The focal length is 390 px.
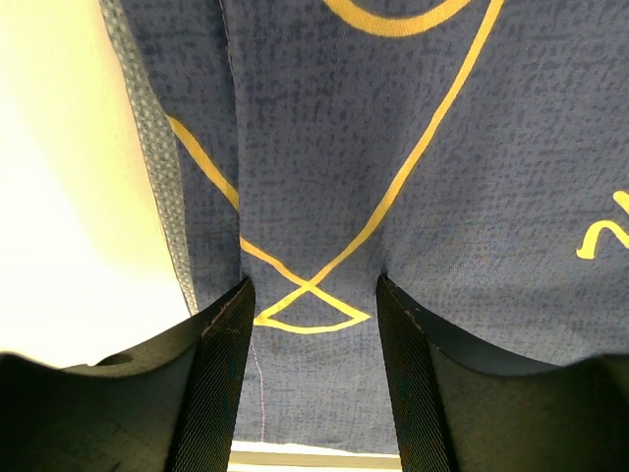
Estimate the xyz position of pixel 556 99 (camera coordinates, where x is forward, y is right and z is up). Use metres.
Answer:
(0.101, 0.066, 0.037)

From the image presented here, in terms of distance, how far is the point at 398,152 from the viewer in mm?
109

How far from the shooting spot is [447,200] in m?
0.121

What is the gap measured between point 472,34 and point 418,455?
102mm

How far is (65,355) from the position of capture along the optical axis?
0.574ft

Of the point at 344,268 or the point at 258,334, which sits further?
the point at 258,334

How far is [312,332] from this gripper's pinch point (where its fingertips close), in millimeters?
24

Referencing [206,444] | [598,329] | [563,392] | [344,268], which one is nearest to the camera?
[563,392]

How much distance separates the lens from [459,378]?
0.062 m

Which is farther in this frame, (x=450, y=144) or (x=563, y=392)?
(x=450, y=144)

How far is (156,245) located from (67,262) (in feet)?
0.118

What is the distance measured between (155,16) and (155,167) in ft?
0.134

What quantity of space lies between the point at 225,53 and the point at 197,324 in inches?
2.67

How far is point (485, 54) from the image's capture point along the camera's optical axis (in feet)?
0.311

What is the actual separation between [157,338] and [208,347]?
12mm

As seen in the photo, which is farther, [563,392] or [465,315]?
[465,315]

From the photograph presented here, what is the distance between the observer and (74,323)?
16.0 cm

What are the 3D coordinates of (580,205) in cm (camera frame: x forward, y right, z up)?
(12.1, 8.6, 1.0)

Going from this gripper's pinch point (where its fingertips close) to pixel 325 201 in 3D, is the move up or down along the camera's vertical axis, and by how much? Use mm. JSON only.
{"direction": "up", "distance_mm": 28}

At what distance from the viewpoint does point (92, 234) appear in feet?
0.423

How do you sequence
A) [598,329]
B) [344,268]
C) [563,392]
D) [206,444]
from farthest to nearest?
[598,329], [344,268], [206,444], [563,392]

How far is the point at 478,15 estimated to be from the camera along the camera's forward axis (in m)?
0.089

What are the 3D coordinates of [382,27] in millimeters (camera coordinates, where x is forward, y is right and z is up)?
(89, 16, 49)

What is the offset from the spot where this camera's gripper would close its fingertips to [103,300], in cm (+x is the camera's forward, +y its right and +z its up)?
(0.1, -8.2, -0.8)

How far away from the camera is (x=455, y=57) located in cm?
9.5

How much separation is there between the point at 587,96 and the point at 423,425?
9.5 centimetres

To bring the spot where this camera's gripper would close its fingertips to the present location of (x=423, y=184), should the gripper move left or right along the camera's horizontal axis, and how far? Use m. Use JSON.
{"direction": "right", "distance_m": 0.035}
